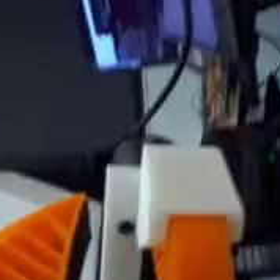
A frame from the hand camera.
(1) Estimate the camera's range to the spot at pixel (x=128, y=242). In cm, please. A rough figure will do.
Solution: Around 28 cm.
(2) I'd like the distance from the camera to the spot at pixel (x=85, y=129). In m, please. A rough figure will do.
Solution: 3.06 m or so.
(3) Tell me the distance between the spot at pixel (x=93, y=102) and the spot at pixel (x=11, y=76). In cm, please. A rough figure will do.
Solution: About 51 cm apart.
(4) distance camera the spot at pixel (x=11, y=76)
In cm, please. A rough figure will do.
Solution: Maybe 333 cm.
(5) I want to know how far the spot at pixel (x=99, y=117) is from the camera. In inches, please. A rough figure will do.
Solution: It's roughly 123 in from the lens.
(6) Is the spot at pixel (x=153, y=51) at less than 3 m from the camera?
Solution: Yes
